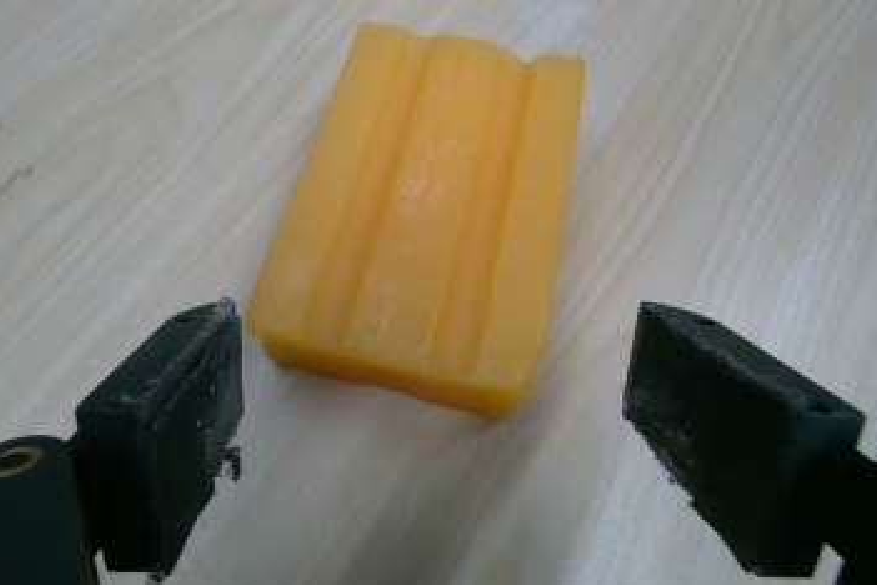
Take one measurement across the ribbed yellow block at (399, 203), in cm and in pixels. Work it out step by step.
Physical size ≈ 6.8 cm
Opposite edges: (302, 179), (558, 244)
Size in pixels = √((558 − 302)² + (244 − 179)²) = 264 px
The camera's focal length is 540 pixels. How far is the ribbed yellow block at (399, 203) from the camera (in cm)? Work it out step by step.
Depth = focal length × physical size / size in pixels = 540 × 6.8 / 264 = 13.9 cm
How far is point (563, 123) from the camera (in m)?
0.151
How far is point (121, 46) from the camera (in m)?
0.209
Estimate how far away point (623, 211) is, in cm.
17.3
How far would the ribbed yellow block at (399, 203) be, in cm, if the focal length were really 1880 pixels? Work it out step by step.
Depth = focal length × physical size / size in pixels = 1880 × 6.8 / 264 = 48.4 cm
